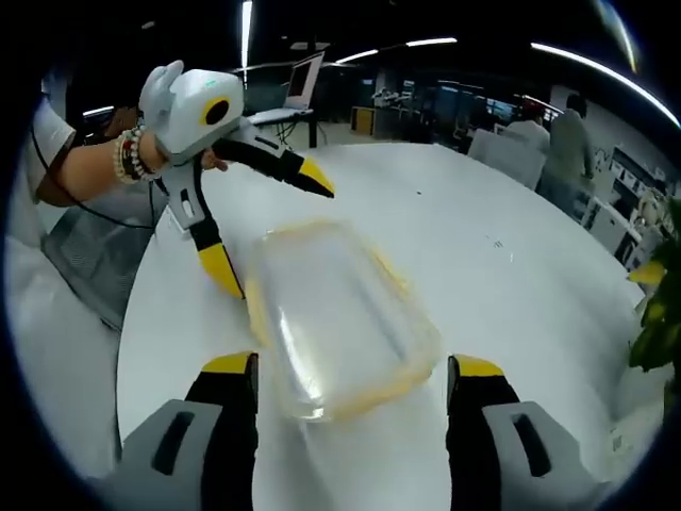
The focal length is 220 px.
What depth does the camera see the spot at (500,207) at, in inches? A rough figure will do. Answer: 19 in
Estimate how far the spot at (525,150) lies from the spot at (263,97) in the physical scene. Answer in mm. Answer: 5396 mm
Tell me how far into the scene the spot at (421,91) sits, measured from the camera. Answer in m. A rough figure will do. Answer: 4.01 m
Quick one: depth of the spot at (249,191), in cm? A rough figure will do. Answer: 47 cm
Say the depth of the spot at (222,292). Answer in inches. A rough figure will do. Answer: 10 in
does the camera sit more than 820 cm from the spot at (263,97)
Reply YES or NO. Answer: NO
